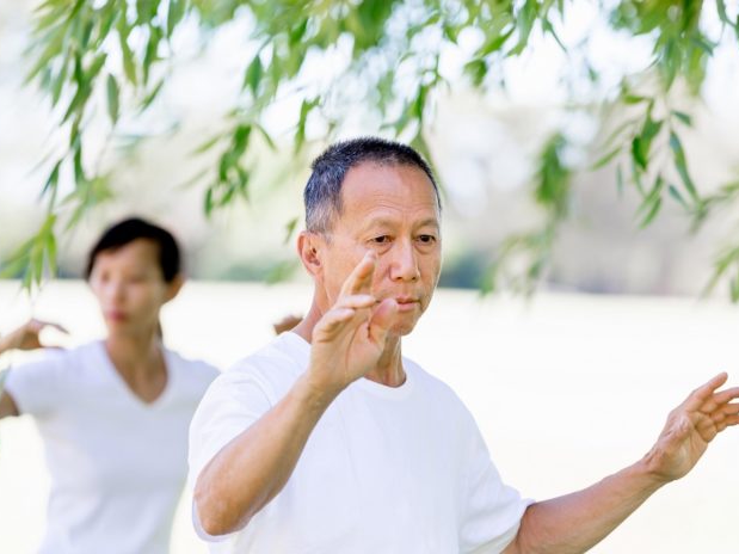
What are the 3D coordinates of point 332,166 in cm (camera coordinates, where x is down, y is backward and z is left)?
(-16, -379, 5)

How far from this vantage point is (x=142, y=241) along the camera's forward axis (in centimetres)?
676

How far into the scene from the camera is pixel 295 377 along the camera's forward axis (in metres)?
3.61

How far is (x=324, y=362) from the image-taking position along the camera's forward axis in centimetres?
299

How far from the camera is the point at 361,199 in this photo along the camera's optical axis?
12.0 ft

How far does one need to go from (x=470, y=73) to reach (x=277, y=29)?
1132mm

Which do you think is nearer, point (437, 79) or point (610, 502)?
point (610, 502)

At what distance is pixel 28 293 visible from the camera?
4.19 metres

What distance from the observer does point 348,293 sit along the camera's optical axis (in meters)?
3.01

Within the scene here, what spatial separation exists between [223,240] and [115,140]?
116ft

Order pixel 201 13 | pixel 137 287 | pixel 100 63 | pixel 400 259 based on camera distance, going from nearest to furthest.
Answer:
pixel 400 259
pixel 100 63
pixel 201 13
pixel 137 287

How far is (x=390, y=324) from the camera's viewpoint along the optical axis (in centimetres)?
321

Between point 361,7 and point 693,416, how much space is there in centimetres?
135

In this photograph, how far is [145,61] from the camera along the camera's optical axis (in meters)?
4.48

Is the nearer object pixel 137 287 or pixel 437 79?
pixel 437 79

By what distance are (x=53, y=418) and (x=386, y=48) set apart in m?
1.20

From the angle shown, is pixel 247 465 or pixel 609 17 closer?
pixel 247 465

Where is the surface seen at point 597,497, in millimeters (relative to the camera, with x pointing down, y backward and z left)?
(359, -4268, -371)

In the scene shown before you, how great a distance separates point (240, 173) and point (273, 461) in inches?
107

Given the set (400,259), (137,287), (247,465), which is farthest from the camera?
(137,287)

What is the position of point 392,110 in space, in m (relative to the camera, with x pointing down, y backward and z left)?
(-0.41, -6.49, -0.06)

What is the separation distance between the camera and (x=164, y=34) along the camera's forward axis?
4556 mm

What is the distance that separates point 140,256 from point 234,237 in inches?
1417
